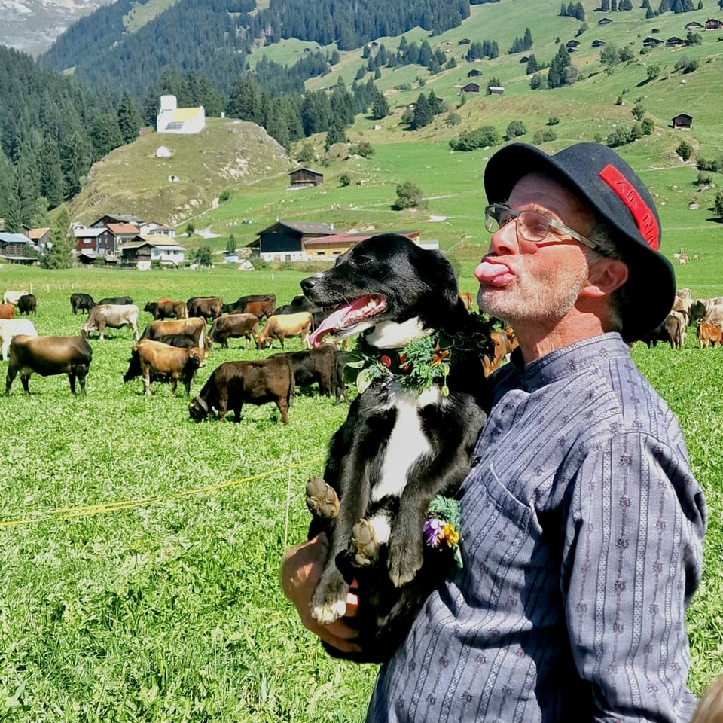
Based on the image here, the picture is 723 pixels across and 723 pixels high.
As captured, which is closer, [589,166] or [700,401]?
[589,166]

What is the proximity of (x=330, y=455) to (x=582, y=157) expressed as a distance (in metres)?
1.54

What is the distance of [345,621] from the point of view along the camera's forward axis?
284 cm

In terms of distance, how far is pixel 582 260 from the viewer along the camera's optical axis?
2355mm

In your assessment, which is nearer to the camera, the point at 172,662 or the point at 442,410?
the point at 442,410

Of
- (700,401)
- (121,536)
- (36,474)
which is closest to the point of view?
(121,536)

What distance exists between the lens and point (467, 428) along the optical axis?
292cm

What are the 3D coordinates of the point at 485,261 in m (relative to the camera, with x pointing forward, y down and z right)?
(2.55, -0.30, 0.37)

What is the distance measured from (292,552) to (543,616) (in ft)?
3.99

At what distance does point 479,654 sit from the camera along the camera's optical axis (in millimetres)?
2207

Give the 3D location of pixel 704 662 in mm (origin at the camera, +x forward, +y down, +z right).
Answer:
(5633, 2003, 2284)

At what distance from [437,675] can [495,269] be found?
1142 mm

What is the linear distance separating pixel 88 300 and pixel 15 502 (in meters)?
34.5

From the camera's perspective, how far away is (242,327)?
108ft

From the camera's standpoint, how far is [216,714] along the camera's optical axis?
4992 millimetres

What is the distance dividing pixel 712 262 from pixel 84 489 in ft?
208

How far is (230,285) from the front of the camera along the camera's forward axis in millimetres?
58656

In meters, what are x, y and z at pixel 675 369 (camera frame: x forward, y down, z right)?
(23.41, 0.22, 8.70)

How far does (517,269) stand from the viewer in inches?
96.0

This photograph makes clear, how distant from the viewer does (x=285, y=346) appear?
32125 mm

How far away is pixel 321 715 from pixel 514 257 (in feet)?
11.9

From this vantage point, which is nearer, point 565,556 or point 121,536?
point 565,556

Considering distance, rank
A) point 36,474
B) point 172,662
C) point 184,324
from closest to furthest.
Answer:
1. point 172,662
2. point 36,474
3. point 184,324
